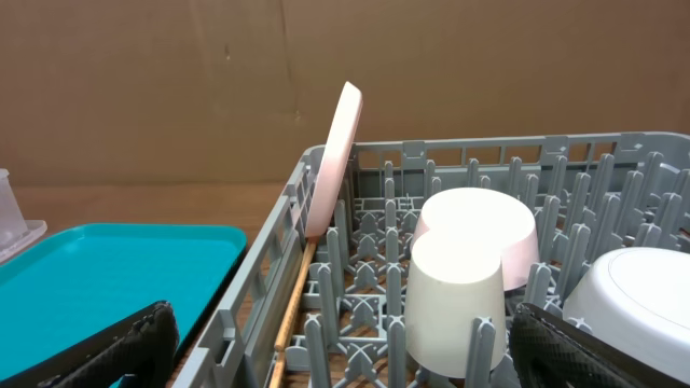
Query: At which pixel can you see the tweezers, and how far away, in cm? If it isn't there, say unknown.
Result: unknown
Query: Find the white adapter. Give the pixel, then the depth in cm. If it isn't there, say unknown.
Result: unknown
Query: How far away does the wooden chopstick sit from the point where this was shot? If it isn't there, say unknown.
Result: approx. 31 cm
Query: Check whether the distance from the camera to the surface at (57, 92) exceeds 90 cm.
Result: no
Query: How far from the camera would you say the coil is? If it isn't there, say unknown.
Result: unknown
